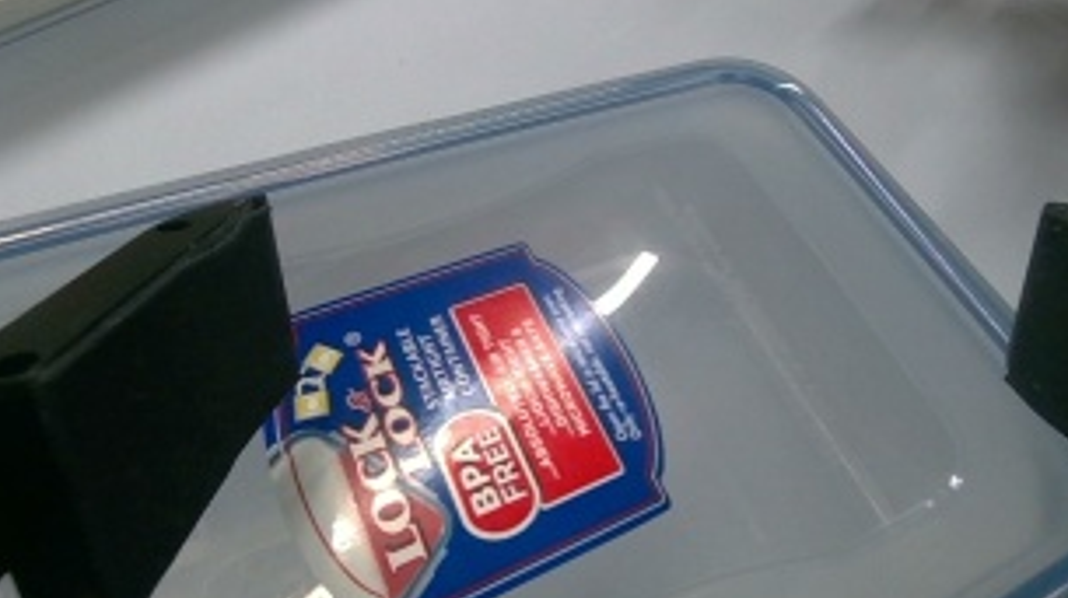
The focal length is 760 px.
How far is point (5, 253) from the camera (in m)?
0.198
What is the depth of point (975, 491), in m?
0.193
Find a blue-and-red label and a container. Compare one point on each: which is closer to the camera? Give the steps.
Blue-and-red label: pixel (460, 431), depth ≈ 18.4 cm
Container: pixel (646, 323), depth ≈ 21.1 cm
Depths: 18.4 < 21.1
Answer: blue-and-red label
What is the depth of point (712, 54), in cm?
28.8
